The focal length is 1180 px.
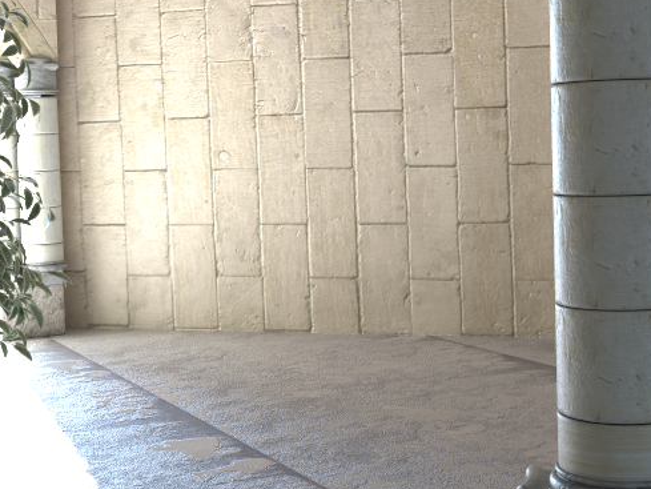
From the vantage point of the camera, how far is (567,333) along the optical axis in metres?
2.46

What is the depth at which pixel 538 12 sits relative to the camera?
6.76m

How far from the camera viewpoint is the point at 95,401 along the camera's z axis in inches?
219

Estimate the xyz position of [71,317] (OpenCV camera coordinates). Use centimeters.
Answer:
(-169, 48, 785)

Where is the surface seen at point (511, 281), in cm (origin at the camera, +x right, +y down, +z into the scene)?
(110, 22, 696)

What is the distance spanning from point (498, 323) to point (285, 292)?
1.34 metres

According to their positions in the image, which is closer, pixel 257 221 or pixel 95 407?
pixel 95 407

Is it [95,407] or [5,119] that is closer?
[5,119]

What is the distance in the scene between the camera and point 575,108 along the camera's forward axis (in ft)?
7.84

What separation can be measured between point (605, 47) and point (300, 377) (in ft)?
12.6

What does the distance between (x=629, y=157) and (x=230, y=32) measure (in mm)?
5252

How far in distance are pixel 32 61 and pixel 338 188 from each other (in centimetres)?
209

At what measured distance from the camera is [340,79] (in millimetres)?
7152

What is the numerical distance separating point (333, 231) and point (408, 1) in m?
1.46

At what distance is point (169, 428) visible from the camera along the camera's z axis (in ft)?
16.4

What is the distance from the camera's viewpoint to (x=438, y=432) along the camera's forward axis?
478 centimetres

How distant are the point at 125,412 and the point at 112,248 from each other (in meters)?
2.56

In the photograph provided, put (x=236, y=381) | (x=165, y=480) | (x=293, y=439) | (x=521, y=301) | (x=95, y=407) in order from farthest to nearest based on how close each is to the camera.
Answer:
(x=521, y=301) > (x=236, y=381) > (x=95, y=407) > (x=293, y=439) > (x=165, y=480)

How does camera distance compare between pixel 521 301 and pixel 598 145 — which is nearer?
pixel 598 145

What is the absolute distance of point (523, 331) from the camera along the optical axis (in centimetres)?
696

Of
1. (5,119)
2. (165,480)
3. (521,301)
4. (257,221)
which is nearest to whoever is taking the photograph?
(5,119)

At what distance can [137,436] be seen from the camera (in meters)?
4.87

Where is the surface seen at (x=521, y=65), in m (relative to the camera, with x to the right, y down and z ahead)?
(1.14, -1.04, 6.82)
